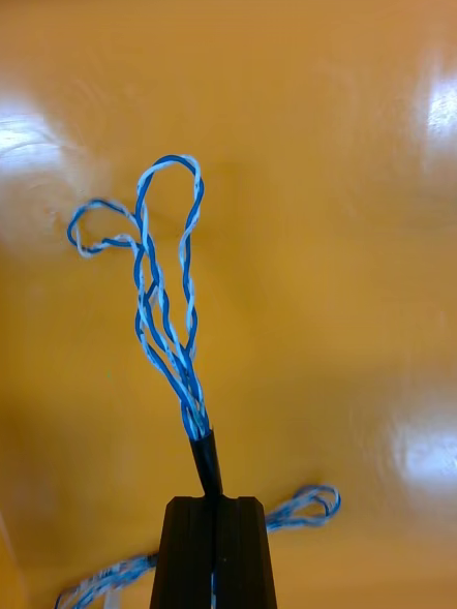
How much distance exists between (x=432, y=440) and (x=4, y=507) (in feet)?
0.526

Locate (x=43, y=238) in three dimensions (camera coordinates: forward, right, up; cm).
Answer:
(12.0, -5.5, 2.0)

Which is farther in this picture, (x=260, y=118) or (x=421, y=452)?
(x=421, y=452)

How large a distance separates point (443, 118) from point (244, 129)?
5.5 cm

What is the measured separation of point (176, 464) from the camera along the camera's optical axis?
0.478 feet

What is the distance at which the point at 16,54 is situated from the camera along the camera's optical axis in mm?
106

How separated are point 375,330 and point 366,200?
0.041 metres

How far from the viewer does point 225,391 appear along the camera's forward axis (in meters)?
0.137

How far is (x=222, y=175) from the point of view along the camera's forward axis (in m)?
0.116

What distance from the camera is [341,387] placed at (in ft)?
0.451

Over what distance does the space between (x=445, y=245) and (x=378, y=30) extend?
0.202 ft

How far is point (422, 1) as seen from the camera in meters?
0.105

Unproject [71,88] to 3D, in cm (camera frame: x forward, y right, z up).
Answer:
(10.8, -4.2, 5.8)

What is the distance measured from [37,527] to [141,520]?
1.61 inches

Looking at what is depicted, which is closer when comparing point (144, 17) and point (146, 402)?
point (144, 17)

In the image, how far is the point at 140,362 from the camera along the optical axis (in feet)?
0.437

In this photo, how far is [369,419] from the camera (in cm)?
14.2

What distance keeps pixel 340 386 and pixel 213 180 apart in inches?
3.08

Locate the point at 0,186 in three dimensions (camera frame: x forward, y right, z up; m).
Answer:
(0.115, -0.066, 0.034)

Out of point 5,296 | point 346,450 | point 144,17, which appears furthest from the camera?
point 346,450

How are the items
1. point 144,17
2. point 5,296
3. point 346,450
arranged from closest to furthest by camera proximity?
point 144,17, point 5,296, point 346,450

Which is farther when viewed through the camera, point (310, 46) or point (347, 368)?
point (347, 368)

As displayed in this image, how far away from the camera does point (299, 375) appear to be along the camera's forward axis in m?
0.136
